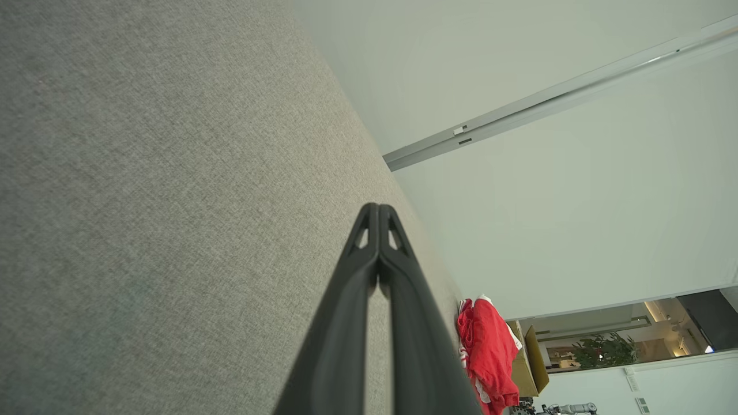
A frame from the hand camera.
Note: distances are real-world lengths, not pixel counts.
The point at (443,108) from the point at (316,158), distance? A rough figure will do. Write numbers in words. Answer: fifty-two centimetres
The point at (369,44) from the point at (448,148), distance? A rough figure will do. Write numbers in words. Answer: thirty-one centimetres
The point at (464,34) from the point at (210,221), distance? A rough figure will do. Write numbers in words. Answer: sixty-one centimetres
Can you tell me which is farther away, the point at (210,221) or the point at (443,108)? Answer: the point at (443,108)
